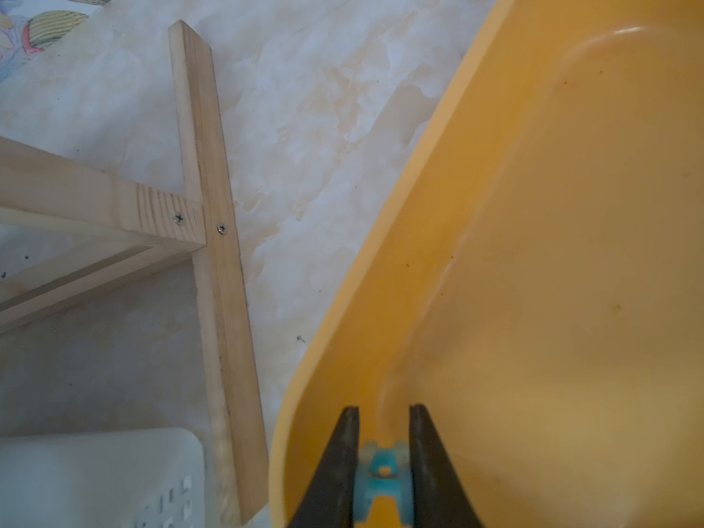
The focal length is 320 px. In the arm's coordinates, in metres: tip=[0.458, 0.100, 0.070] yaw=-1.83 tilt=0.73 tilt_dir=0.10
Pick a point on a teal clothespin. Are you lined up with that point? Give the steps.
Teal clothespin: pixel (385, 482)
Where the gripper would land if lowered vertically: (385, 430)
Offset right in the image ≈ 0.005 m
Offset up in the image ≈ -0.005 m
Image right, in the arm's axes = (cos(yaw), sin(yaw)) = (cos(-1.83), sin(-1.83)) = (-0.256, -0.967)
Image up, in the arm's axes = (-sin(yaw), cos(yaw)) = (0.967, -0.256)
Move = offset right * image right + offset up * image up = 0.005 * (-0.256, -0.967) + (-0.005) * (0.967, -0.256) = (-0.006, -0.004) m
Goal = tip + move = (0.458, 0.100) + (-0.006, -0.004) = (0.452, 0.096) m
Length of the move = sqrt((-0.006)^2 + (-0.004)^2) = 0.007 m
Lined up (within 0.02 m)? 0.007 < 0.02, so yes
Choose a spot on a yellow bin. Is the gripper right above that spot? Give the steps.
Yellow bin: pixel (627, 271)
Where the gripper would land if lowered vertically: (385, 430)
Offset right in the image ≈ 0.085 m
Offset up in the image ≈ 0.049 m
Image right, in the arm's axes = (cos(yaw), sin(yaw)) = (cos(-1.83), sin(-1.83)) = (-0.256, -0.967)
Image up, in the arm's axes = (-sin(yaw), cos(yaw)) = (0.967, -0.256)
Move = offset right * image right + offset up * image up = 0.085 * (-0.256, -0.967) + 0.049 * (0.967, -0.256) = (0.026, -0.095) m
Goal = tip + move = (0.458, 0.100) + (0.026, -0.095) = (0.484, 0.005) m
Length of the move = sqrt(0.026^2 + (-0.095)^2) = 0.098 m
Lined up (within 0.02 m)? 0.098 >= 0.02, so no
